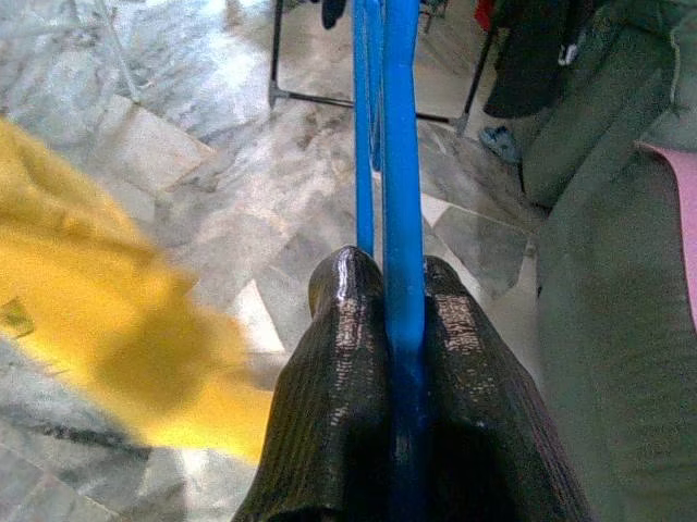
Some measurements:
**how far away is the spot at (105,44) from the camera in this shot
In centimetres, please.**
117.3 cm

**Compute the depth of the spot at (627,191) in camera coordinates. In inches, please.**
25.3 in

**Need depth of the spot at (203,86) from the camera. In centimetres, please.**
114.8 cm

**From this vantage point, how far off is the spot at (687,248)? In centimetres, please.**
51.2 cm

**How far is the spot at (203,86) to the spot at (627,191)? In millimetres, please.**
1008 mm

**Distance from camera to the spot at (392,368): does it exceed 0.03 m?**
Yes

